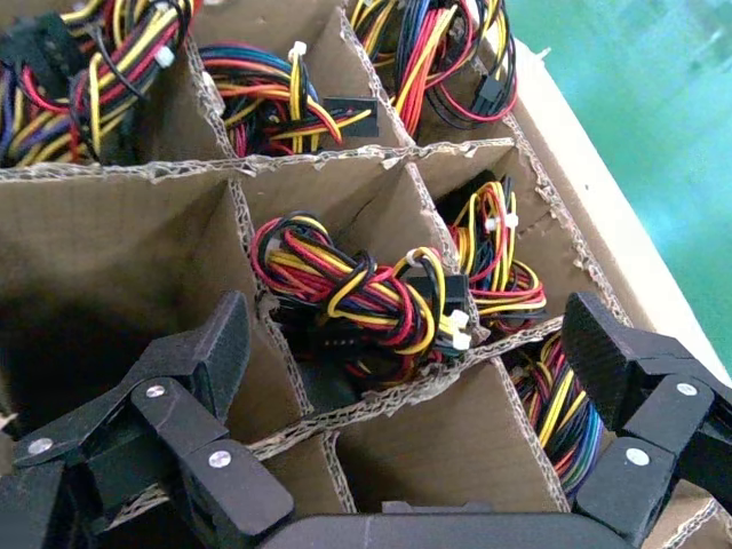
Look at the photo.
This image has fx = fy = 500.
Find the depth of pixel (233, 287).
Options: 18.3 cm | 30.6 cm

18.3 cm

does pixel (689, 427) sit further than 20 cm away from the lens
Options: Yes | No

No

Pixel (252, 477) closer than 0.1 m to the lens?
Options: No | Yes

Yes

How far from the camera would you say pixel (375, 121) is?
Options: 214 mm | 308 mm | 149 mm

214 mm

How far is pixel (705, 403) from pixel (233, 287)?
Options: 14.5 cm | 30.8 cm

14.5 cm

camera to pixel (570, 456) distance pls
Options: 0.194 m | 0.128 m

0.194 m

